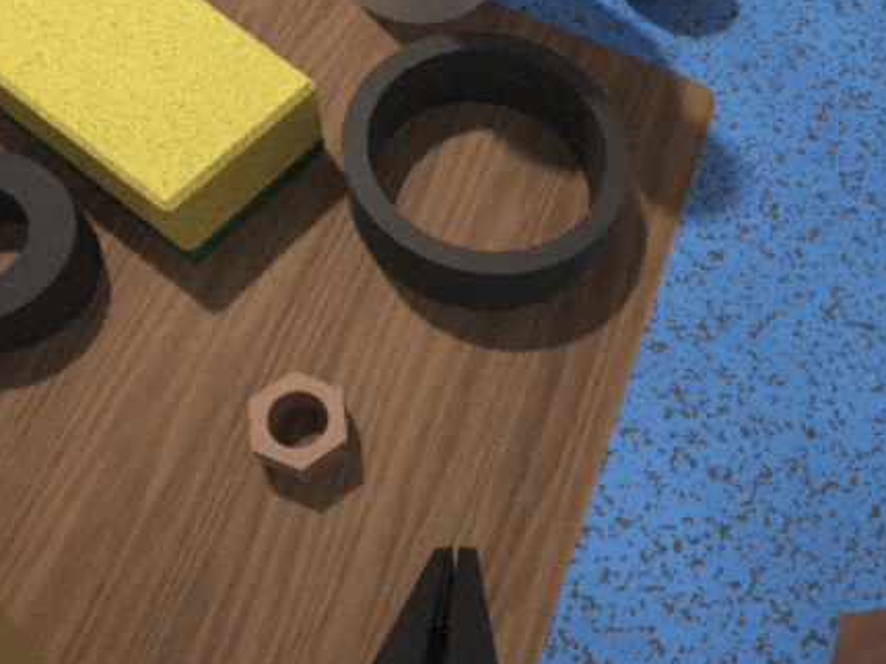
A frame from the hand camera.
The arm's lateral step to align the jaws with the nut @ x=295, y=399 is 51 millimeters left.
From the fingertips, the distance to the roll of tape @ x=497, y=83 comes to 187 millimeters.
Horizontally, the sponge @ x=137, y=87 is offset from the gripper to the left.
To be level with the nut @ x=295, y=399, the gripper must still advance 80 millimeters.
Seen from the camera, the sponge @ x=137, y=87 lies at a depth of 210 millimeters.
In the end effector's frame, the sponge @ x=137, y=87's up/down displacement from the approach line is 104 millimeters up.
The distance from the camera to the spot at pixel x=118, y=264 is 226 millimeters.
